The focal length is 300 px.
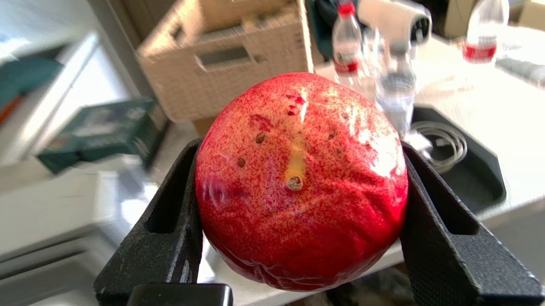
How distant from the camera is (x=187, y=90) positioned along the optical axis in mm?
583

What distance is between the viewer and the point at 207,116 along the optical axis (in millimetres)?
622

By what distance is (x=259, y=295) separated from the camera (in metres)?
0.465

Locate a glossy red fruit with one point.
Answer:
[300, 181]

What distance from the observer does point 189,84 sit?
57.9 centimetres

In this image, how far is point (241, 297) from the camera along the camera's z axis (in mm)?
462

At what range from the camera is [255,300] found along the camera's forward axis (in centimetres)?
46.4

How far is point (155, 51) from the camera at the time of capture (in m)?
0.544
